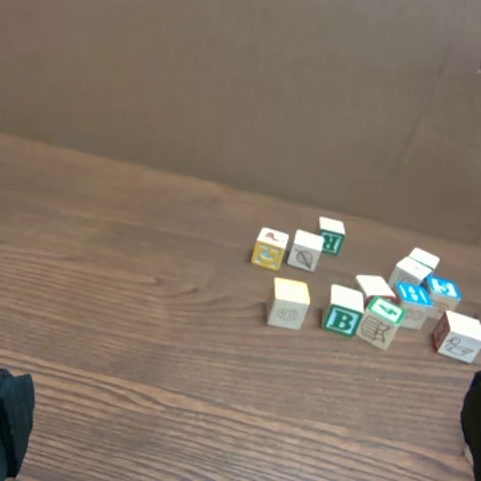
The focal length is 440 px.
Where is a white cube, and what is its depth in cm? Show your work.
Position in the image: (305, 253)
Opposite edges: (300, 268), (311, 234)
Apparent size = √((311 − 300)² + (268 − 234)²) = 36 px
True size ≈ 3.9 cm
Depth = focal length × true size / apparent size = 440 × 3.9 / 36 = 47.7 cm
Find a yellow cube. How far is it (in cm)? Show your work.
Position in the image: (273, 241)
Opposite edges: (264, 266), (275, 231)
Apparent size = √((275 − 264)² + (266 − 231)²) = 37 px
True size ≈ 3.8 cm
Depth = focal length × true size / apparent size = 440 × 3.8 / 37 = 45.2 cm
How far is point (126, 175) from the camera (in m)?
0.58
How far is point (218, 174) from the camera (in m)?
0.65
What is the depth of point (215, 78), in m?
0.58
